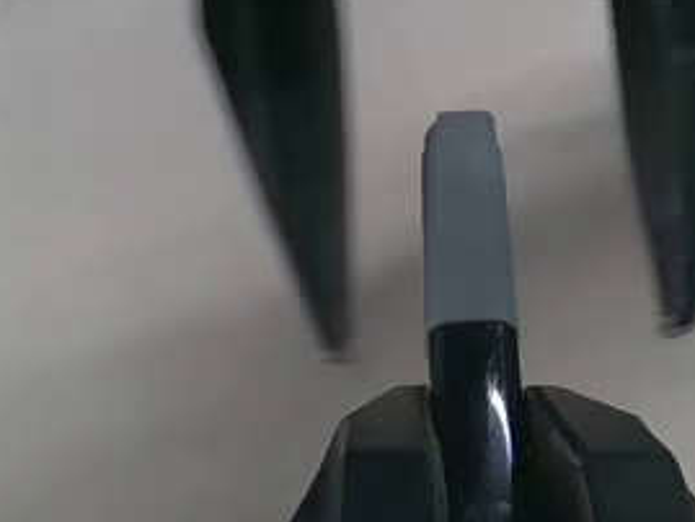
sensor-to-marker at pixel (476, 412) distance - 8.9 centimetres
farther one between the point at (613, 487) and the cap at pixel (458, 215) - The cap at pixel (458, 215)
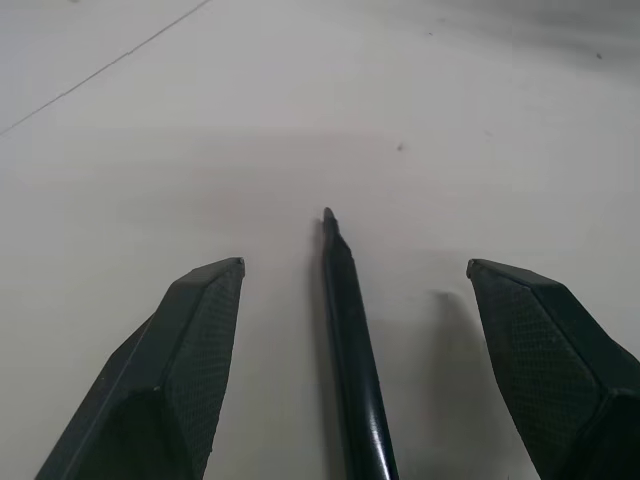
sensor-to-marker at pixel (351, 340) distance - 9.4 centimetres
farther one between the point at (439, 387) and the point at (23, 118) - The point at (23, 118)
